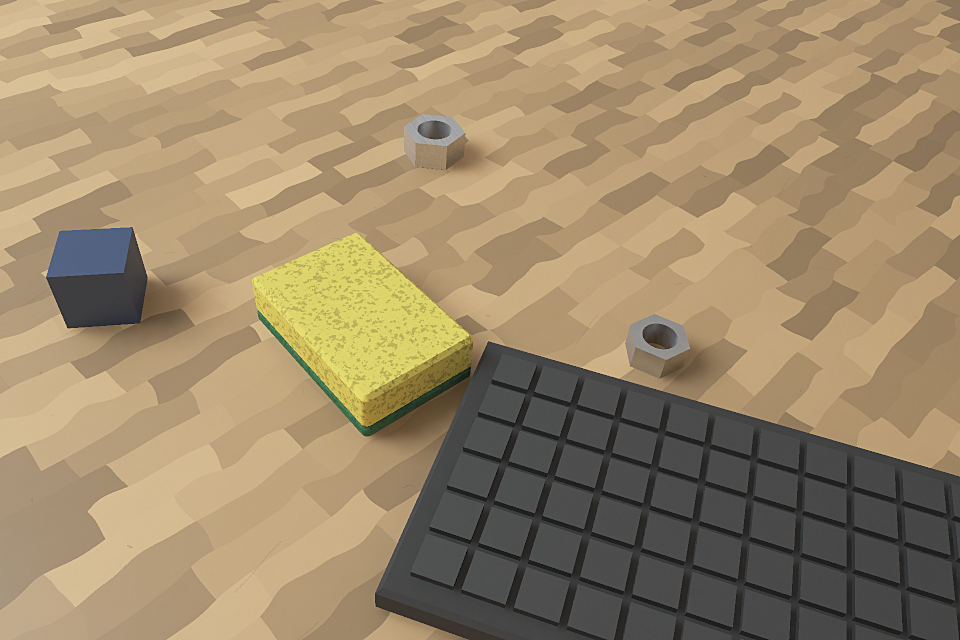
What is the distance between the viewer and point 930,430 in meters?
0.37

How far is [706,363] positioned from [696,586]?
0.13 meters

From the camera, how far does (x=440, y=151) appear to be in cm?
47.5

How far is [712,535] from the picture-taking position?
0.30 metres

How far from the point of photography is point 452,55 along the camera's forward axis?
1.918ft

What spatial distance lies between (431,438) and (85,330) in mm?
171

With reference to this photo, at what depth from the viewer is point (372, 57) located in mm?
574

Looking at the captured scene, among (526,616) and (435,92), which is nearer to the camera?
(526,616)

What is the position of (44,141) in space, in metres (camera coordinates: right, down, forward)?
(-0.257, -0.105, 0.477)

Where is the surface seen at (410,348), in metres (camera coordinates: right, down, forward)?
(-0.030, 0.012, 0.345)

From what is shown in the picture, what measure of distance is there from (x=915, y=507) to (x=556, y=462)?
0.467 ft

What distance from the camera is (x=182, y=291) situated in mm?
397

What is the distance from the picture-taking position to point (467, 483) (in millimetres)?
311

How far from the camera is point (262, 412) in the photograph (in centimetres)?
34.9

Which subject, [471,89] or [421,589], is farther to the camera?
[471,89]

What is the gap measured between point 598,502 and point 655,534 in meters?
0.02

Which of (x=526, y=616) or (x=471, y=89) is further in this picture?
(x=471, y=89)

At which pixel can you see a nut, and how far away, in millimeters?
[661,337], 390 millimeters

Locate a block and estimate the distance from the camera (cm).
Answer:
(98, 277), 35.7 cm
